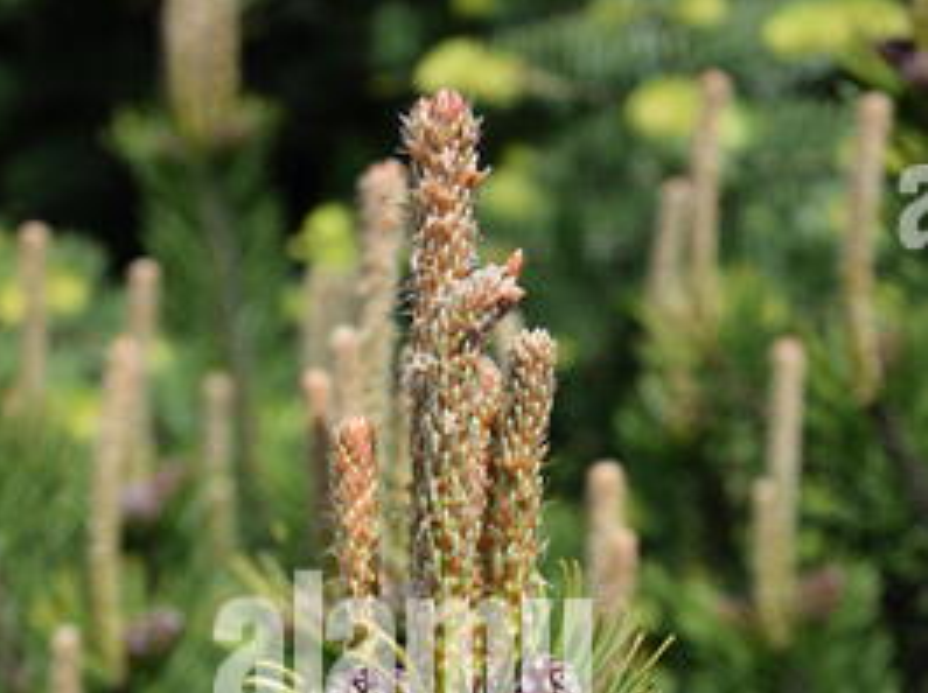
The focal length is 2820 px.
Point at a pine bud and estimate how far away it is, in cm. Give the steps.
Position in the image: (449, 344)
Opposite edges: (446, 596), (449, 92)
Apparent size = √((449 - 446)² + (596 - 92)²) = 504 px
Actual size ≈ 10.2 cm
Distance from the camera = focal length × actual size / apparent size = 2820 × 10.2 / 504 = 57.1 cm
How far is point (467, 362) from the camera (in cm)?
56.7
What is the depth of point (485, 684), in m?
0.592
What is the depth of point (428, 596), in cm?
58.6
